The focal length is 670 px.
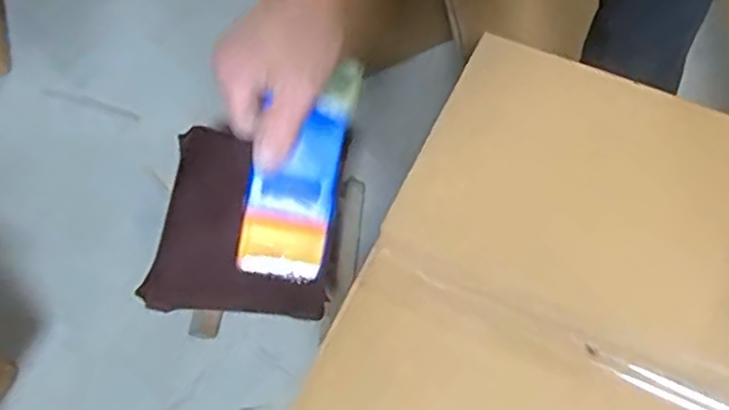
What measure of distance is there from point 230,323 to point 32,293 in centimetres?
31.2

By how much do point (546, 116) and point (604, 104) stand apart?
0.048m

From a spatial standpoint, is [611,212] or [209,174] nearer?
[611,212]

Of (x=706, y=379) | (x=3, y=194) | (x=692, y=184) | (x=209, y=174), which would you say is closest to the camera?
(x=706, y=379)

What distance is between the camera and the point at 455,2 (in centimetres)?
96.6

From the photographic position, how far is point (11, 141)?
1337mm

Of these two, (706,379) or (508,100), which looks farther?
(508,100)

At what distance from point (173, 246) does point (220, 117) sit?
15.62 inches

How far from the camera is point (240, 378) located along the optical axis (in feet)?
3.570

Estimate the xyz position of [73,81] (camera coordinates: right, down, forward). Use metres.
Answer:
(-0.554, -0.241, 1.407)

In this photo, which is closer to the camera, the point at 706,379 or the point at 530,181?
the point at 706,379

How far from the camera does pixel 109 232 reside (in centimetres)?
121.7

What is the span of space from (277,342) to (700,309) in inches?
30.34

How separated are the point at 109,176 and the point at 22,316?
0.284 metres

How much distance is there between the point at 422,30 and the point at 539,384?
0.888 meters

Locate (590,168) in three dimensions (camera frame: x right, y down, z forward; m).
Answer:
(0.177, -0.029, 0.502)

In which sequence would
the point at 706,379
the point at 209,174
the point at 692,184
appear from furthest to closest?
the point at 209,174 > the point at 692,184 > the point at 706,379

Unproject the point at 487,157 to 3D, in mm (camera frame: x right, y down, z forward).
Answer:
(96, -36, 504)

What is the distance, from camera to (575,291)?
1.545ft

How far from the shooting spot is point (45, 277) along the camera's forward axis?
1169 millimetres

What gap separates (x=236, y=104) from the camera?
0.469m

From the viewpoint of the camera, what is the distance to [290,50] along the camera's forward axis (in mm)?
449

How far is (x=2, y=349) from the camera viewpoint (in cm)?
109.9
